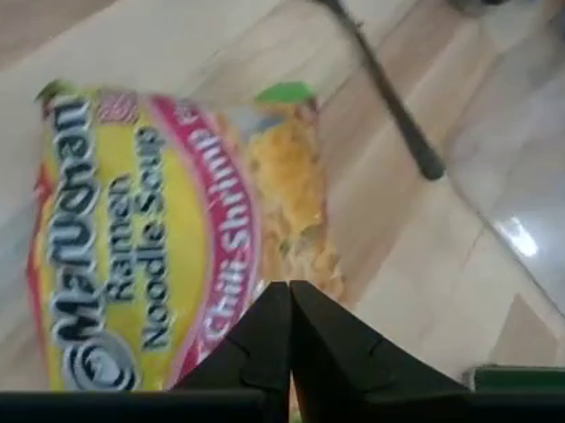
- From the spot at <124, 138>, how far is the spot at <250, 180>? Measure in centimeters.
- Somewhere around 4.3 cm.
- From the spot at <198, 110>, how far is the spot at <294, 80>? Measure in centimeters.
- Somewhere around 9.5 cm.
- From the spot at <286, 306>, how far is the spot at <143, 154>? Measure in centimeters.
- Somewhere around 7.3 cm.
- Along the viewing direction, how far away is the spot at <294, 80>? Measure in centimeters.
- 23.5 cm from the camera.
